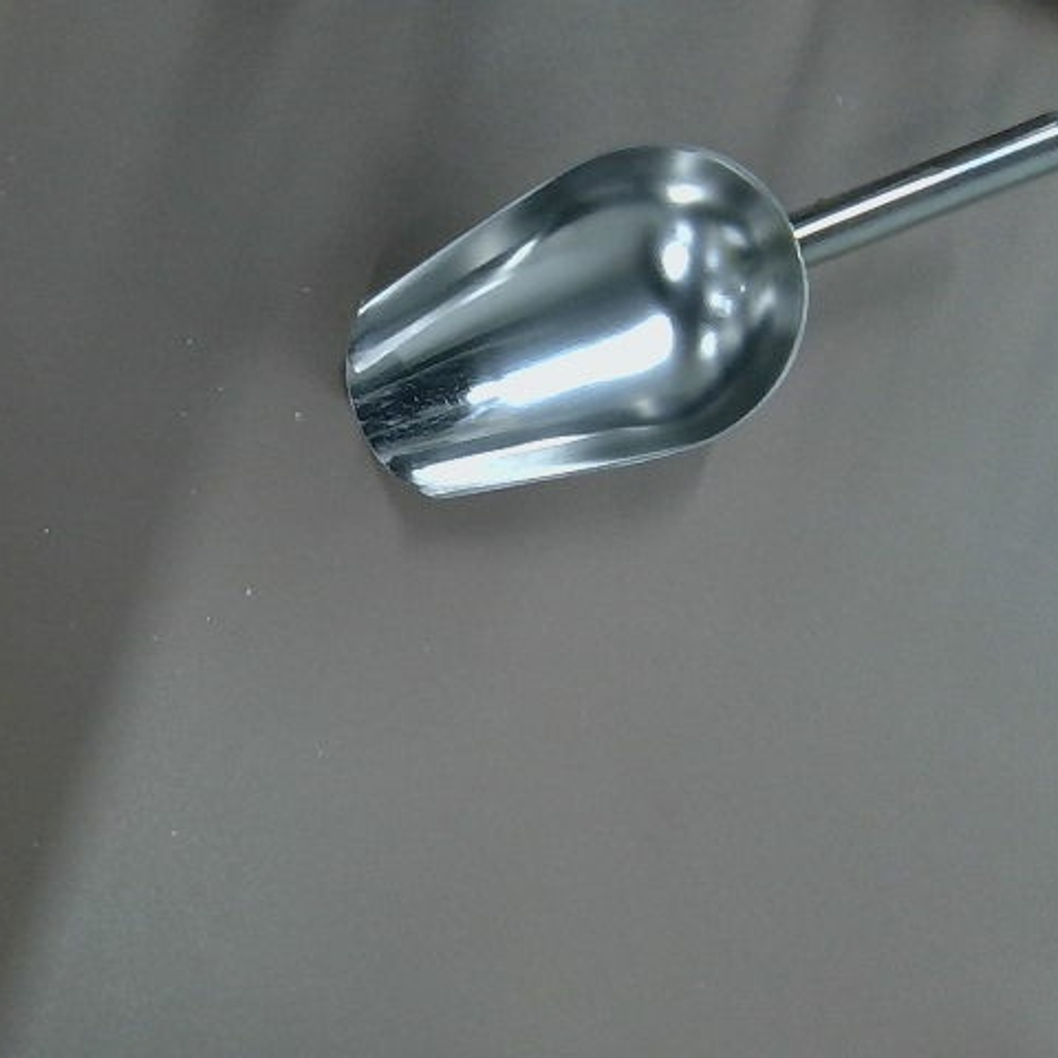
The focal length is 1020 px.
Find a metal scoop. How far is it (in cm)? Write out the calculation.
Pixel: (600, 329)
Edge pixels: (639, 147), (779, 382)
Apparent span = √((779 - 639)² + (382 - 147)²) = 274 px
Physical span ≈ 8.7 cm
Distance from the camera = focal length · physical span / apparent span = 1020 · 8.7 / 274 = 32.4 cm
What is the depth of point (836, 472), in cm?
36.7
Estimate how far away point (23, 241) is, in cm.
33.7
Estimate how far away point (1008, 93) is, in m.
0.369
